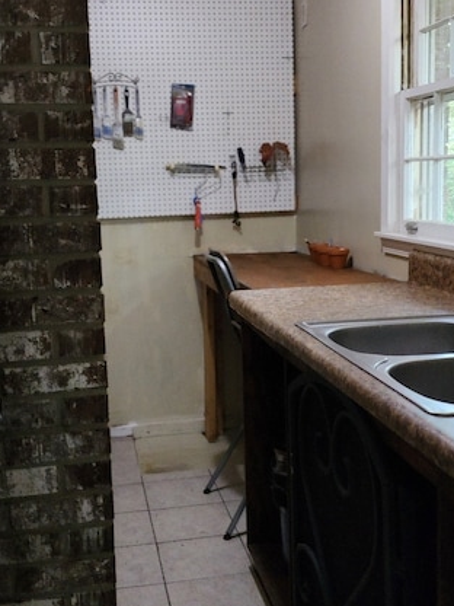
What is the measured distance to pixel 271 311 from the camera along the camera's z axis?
2.10m

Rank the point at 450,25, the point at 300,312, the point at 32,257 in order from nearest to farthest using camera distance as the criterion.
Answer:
the point at 32,257
the point at 300,312
the point at 450,25

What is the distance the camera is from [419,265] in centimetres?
257

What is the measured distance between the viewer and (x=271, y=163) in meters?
3.80

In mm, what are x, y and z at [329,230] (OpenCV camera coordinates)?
(490, -347, 3446)

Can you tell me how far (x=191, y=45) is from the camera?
3610mm

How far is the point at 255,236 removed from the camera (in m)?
3.88

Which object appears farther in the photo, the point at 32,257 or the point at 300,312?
the point at 300,312

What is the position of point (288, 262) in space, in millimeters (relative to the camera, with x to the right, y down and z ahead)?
(298, -196, 3484)

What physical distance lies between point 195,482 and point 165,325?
2.92ft

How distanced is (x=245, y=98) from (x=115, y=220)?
93 centimetres

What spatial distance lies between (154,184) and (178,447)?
138 cm

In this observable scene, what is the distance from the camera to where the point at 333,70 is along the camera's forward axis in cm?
327

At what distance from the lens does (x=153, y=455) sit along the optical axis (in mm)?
3682

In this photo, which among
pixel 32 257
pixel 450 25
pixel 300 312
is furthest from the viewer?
pixel 450 25

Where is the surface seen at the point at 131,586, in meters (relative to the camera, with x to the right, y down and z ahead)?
(-0.33, 0.97, 2.47)

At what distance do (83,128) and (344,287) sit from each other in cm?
139

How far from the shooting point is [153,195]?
12.1 feet

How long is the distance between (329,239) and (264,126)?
769 millimetres

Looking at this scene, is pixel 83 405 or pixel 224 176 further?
pixel 224 176

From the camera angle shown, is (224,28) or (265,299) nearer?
(265,299)

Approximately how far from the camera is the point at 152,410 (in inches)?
154

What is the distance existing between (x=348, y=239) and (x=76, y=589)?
2122 millimetres
